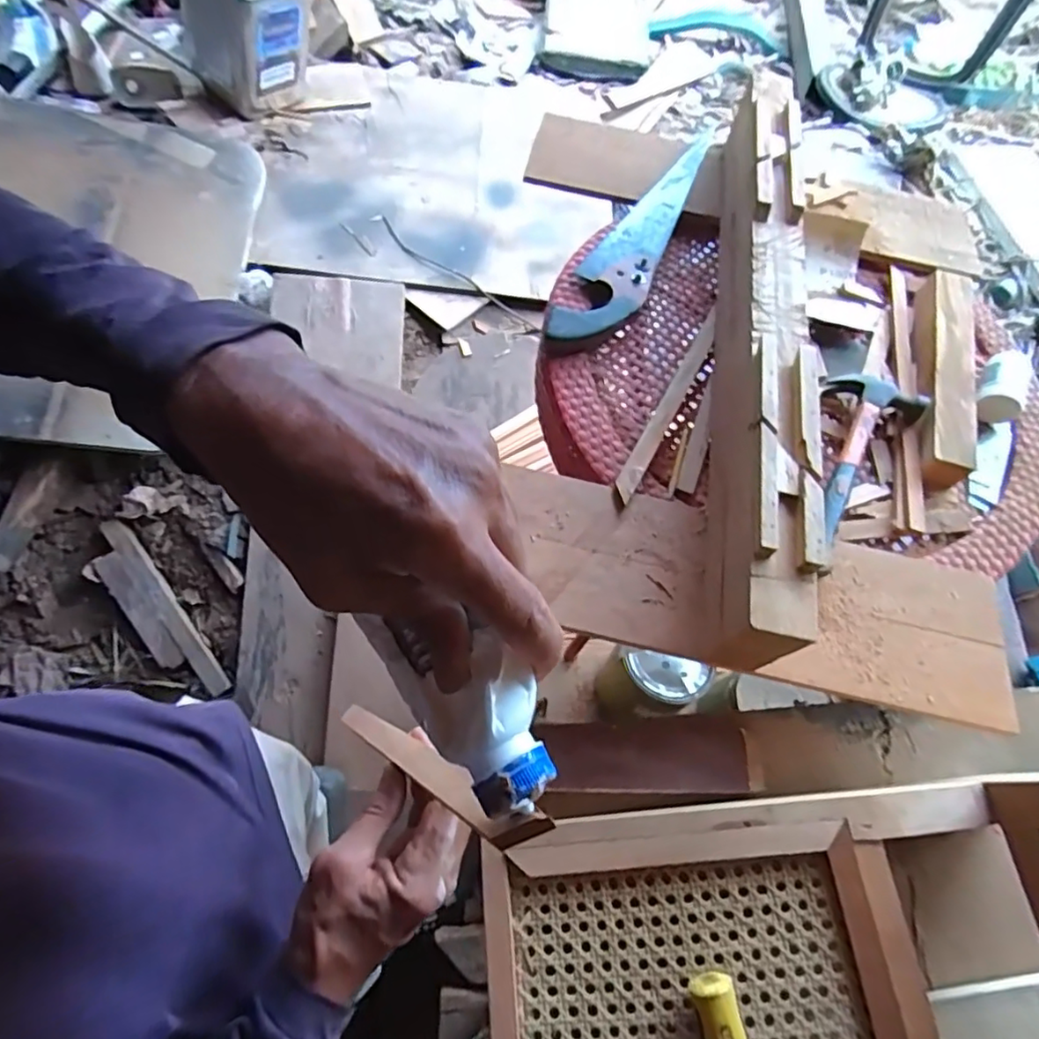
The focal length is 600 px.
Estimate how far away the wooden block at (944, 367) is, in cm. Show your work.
Opposite edges: (943, 271), (945, 490)
Actual size ≈ 24.8 cm
Apparent size = √((945 - 943)² + (490 - 271)²) = 219 px
Depth = focal length × actual size / apparent size = 600 × 24.8 / 219 = 67.9 cm
